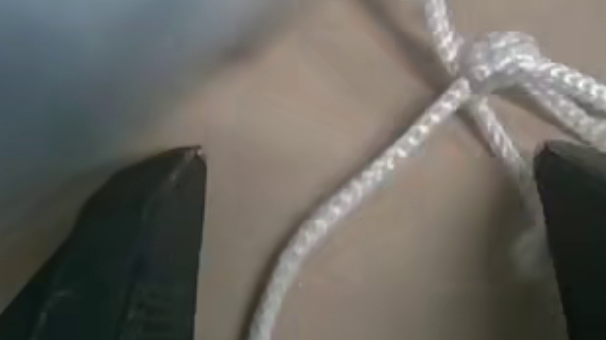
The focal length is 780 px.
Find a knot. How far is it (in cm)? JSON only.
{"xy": [502, 57], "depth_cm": 10.8}
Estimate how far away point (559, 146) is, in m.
0.10
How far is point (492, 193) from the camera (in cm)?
10.5
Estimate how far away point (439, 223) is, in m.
0.10
